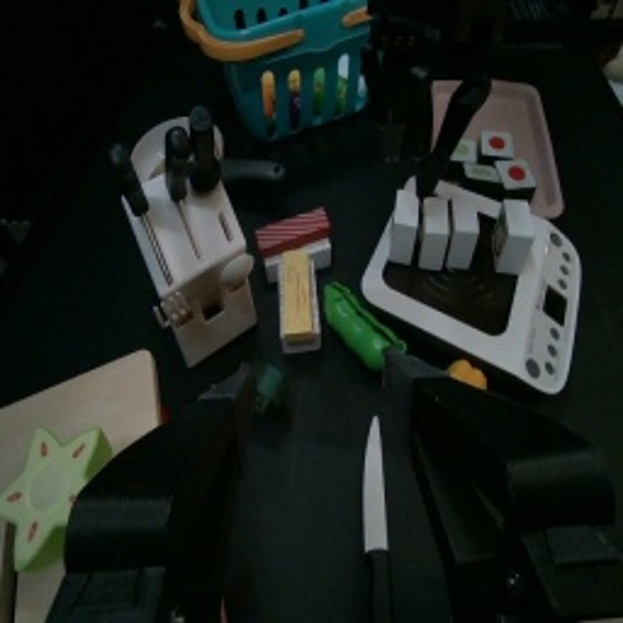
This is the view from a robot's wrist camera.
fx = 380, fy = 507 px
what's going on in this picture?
a gripper is reaching over a dark table with toy kitchen stuff on it, including knives, pretend food, a cutting board and a basket.
Between pixel (37, 281) and the knife block at (191, 232), what's closest to the camera?
knife block at (191, 232)
If you stretched a string from the knife block at (191, 232) straight to pixel (590, 130), how long would it be? Answer in centimetres.
45.2
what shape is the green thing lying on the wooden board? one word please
star
What distance separates pixel (37, 281) from pixel (288, 154)? Answer in centimetres.
27.0
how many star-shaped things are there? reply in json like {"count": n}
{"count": 1}
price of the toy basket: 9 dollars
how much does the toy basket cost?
9 dollars
